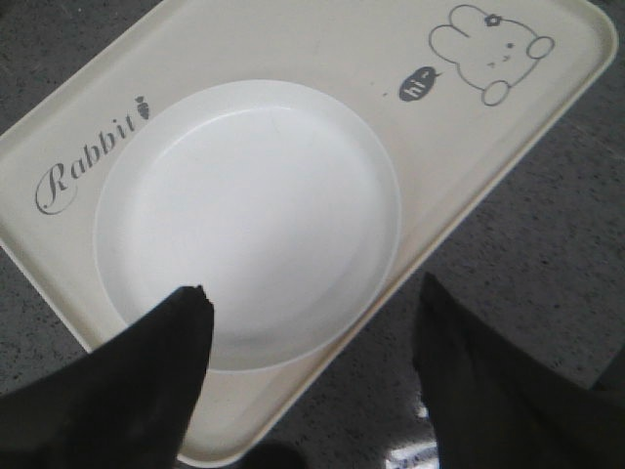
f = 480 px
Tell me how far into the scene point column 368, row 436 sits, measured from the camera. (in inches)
From the lens, point column 368, row 436 is about 10.2 inches away.
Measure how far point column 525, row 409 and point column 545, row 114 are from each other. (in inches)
The distance of point column 525, row 409 from point column 545, row 114 is about 11.0 inches.
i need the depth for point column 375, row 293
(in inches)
The distance from the camera to point column 375, row 293 is 10.3 inches.
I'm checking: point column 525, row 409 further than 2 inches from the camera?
Yes.
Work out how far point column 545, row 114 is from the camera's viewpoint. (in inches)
From the viewpoint of this photo, point column 545, row 114 is 12.1 inches away.
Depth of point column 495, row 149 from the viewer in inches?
Along the camera's viewing axis, point column 495, row 149 is 12.0 inches out.
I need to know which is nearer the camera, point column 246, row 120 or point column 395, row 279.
In this photo, of point column 246, row 120 and point column 395, row 279, the one closer to the camera is point column 395, row 279.
